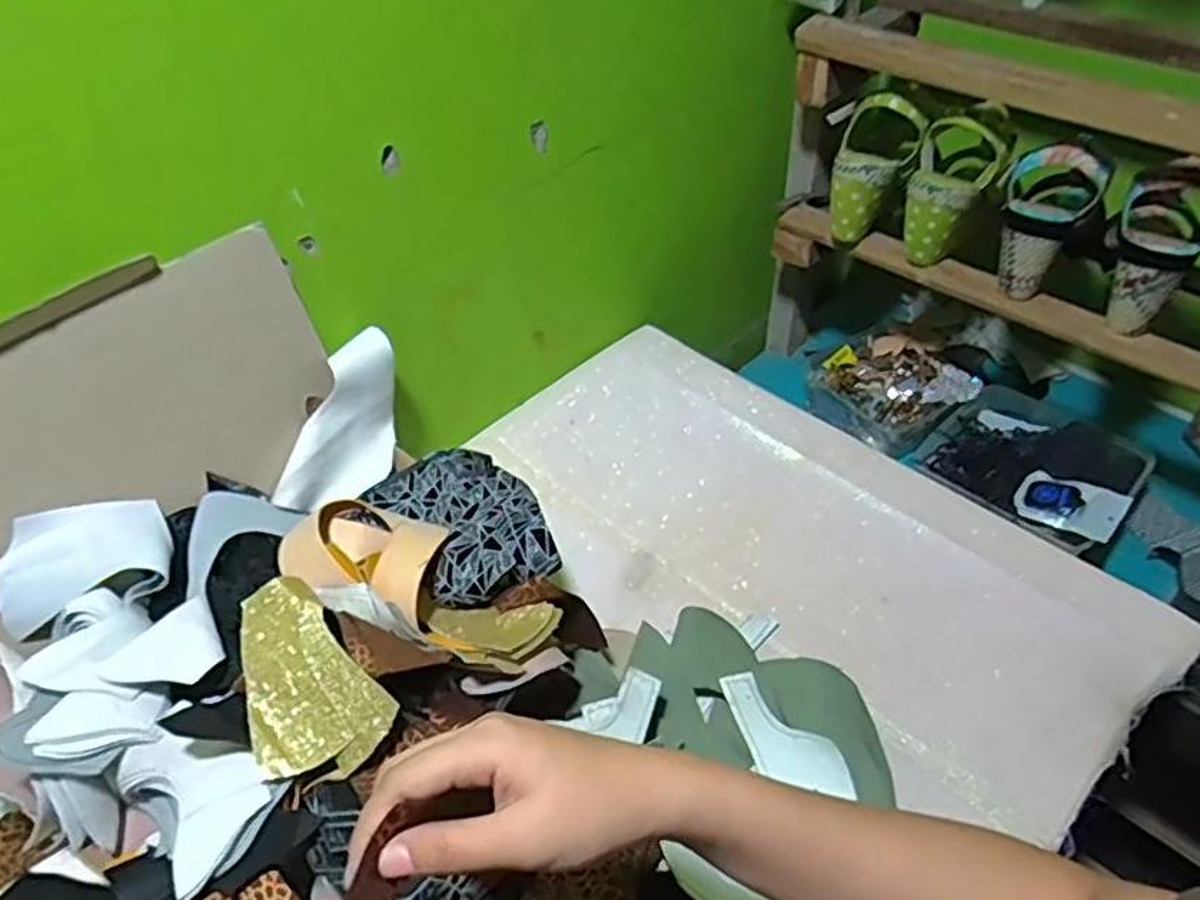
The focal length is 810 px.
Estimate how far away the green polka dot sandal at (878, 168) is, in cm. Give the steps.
Opposite edges: (898, 92), (836, 245)
Real span ~ 17.1 cm
Span in the image = sqrt((898 - 836)**2 + (245 - 92)**2) = 165 px
Depth = focal length * real span / span in the image = 810 * 17.1 / 165 = 83.9 cm
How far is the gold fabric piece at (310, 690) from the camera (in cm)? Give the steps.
Opposite edges: (294, 578), (294, 778)
Real span ~ 12.0 cm
Span in the image = 778 - 578 = 200 px
Depth = focal length * real span / span in the image = 810 * 12.0 / 200 = 48.6 cm
